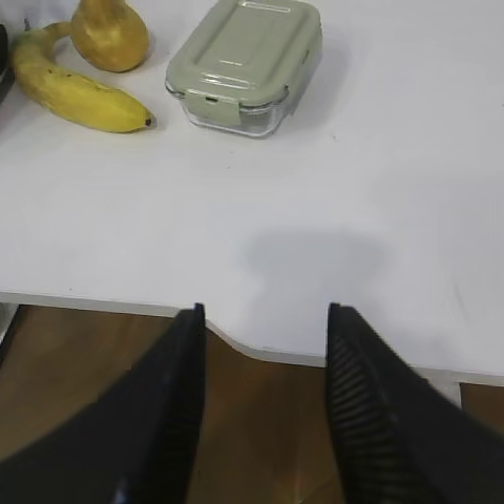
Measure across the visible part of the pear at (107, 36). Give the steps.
Physical span ~ 7.2 cm
Edge pixels: (70, 36), (149, 36)
Span in pixels = 149 - 70 = 79 px
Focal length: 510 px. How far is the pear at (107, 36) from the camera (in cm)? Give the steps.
Distance = focal length * physical span / span in pixels = 510 * 7.2 / 79 = 46.5 cm
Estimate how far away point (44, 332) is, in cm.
129.1
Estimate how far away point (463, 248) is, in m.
0.374
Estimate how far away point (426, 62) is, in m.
0.497
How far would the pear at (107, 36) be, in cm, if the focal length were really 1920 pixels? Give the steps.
Distance = focal length * physical span / span in pixels = 1920 * 7.2 / 79 = 175.0 cm
